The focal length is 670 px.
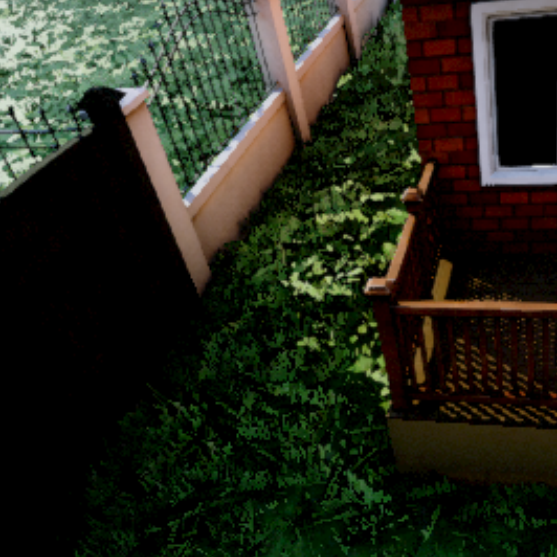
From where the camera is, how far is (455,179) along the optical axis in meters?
5.53

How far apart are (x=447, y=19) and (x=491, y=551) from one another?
3.75 metres

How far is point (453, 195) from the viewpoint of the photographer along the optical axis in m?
5.62

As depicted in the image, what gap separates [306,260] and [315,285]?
16.3 inches

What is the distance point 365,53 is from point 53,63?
780 centimetres

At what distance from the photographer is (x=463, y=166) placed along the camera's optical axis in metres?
5.43

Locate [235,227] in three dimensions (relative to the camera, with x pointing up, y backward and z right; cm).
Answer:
(59, -840, -44)

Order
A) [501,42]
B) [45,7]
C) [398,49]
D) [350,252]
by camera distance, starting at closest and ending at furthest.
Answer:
[501,42]
[350,252]
[398,49]
[45,7]

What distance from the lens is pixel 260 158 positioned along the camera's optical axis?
9.06 m

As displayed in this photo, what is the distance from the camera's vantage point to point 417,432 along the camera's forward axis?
15.0 feet

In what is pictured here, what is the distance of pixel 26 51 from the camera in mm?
18664

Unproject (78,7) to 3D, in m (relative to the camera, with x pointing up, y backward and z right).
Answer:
(7.85, -21.78, -5.61)

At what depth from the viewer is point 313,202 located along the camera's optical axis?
8667 millimetres

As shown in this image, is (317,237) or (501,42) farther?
(317,237)

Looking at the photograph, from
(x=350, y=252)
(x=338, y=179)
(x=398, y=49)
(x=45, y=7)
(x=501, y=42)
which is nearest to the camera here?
(x=501, y=42)

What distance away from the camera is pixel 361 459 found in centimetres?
513

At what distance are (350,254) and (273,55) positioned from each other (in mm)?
3359

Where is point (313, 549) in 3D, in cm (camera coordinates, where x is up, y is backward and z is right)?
(-196, -468, 27)

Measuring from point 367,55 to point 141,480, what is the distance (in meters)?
9.50

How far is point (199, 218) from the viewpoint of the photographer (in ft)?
25.1

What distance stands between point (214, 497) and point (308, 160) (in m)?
5.63
